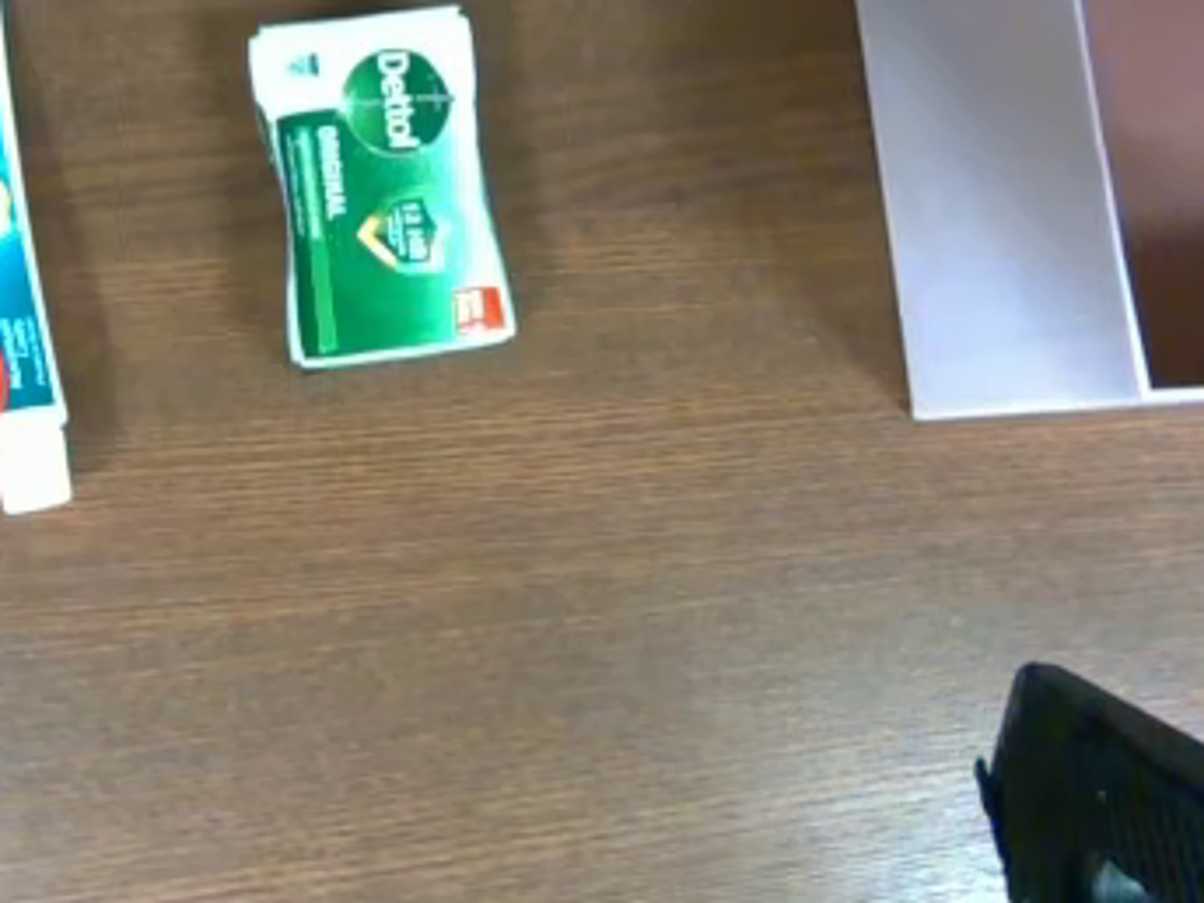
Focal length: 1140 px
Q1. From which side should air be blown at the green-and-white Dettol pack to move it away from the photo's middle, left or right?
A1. right

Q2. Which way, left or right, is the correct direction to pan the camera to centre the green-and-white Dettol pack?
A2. left

